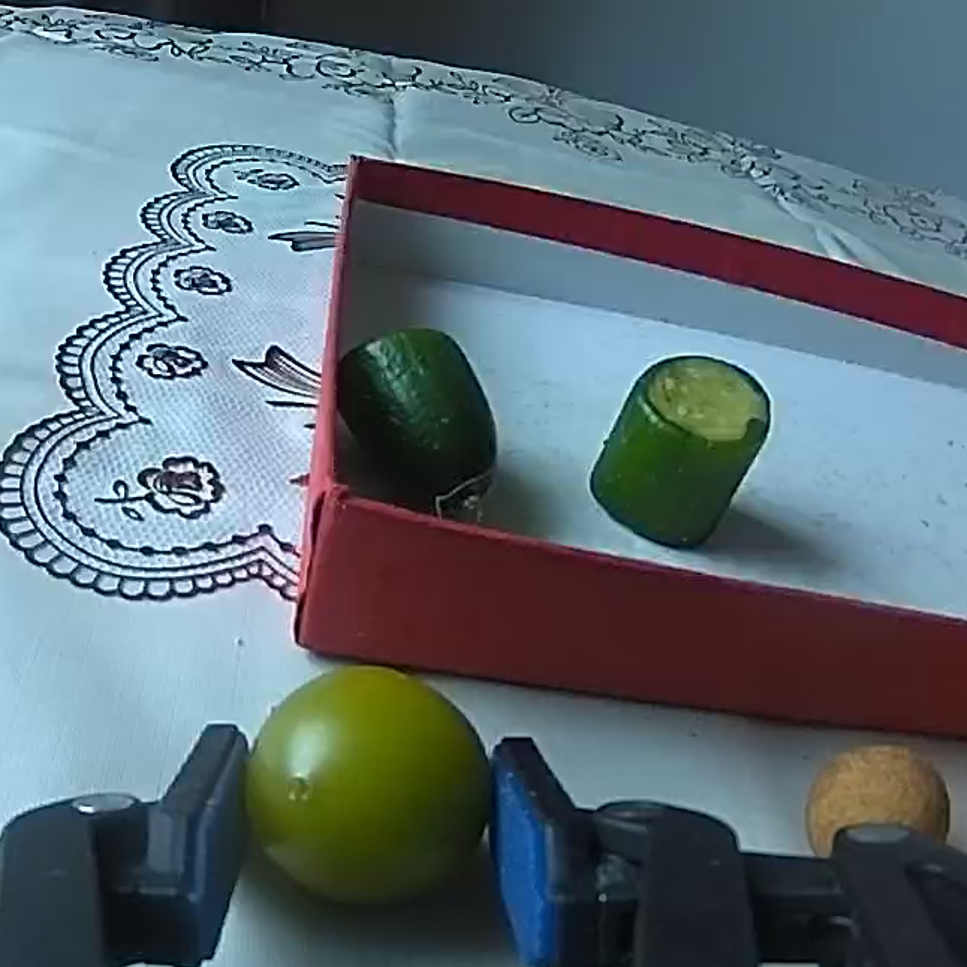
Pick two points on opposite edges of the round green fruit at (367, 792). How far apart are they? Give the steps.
Real size ≈ 3.1 cm
Opposite edges: (367, 666), (367, 903)
Apparent size = 903 − 666 = 237 px
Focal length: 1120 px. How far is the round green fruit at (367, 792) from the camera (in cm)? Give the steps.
Distance = focal length × real size ÷ apparent size = 1120 × 3.1 ÷ 237 = 14.6 cm
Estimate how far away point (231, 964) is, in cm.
14.3
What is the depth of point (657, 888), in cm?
8.6
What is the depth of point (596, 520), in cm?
25.2
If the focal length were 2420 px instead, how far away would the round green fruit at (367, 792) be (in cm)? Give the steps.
Distance = focal length × real size ÷ apparent size = 2420 × 3.1 ÷ 237 = 31.7 cm
